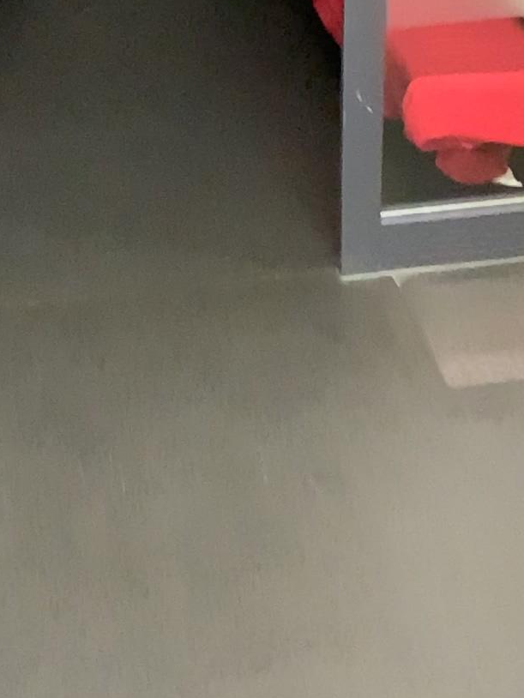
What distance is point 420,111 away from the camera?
106 inches

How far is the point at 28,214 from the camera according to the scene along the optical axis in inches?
118

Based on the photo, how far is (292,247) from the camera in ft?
9.34

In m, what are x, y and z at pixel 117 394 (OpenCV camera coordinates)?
(-0.26, 0.08, 2.44)

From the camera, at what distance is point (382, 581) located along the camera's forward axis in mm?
2028

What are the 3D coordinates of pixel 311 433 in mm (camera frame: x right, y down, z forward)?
(82, 141, 2332)

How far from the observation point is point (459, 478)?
2223mm

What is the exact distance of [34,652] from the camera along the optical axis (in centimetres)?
193

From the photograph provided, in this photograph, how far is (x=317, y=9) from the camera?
135 inches

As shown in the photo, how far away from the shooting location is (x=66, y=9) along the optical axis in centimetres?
412

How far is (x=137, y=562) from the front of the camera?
6.82ft

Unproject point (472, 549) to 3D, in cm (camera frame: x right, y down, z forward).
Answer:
(31, 29, 208)
